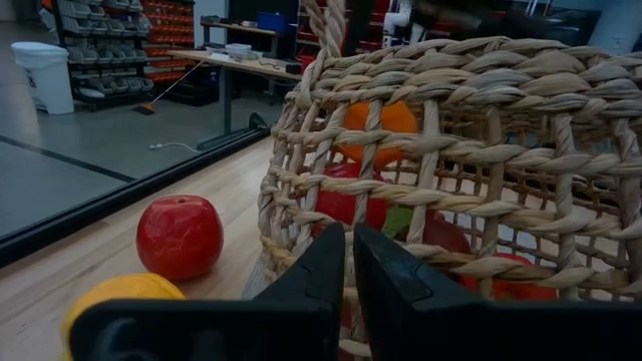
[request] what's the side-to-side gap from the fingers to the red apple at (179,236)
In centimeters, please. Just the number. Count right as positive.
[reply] -14.6
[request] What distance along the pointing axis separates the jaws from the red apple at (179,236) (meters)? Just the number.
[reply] 0.170
